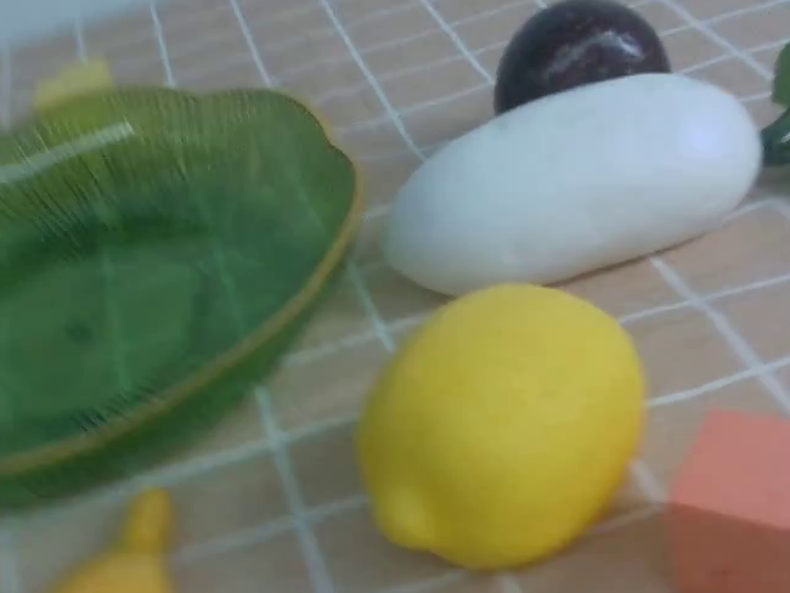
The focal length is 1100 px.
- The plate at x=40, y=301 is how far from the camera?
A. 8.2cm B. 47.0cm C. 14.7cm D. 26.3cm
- B
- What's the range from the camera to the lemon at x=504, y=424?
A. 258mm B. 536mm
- A
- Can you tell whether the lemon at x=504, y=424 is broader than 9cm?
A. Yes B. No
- B
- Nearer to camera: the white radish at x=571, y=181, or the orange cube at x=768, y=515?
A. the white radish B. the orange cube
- B
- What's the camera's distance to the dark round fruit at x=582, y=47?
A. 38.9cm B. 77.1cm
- A
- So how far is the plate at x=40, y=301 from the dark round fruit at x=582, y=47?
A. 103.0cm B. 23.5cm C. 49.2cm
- B
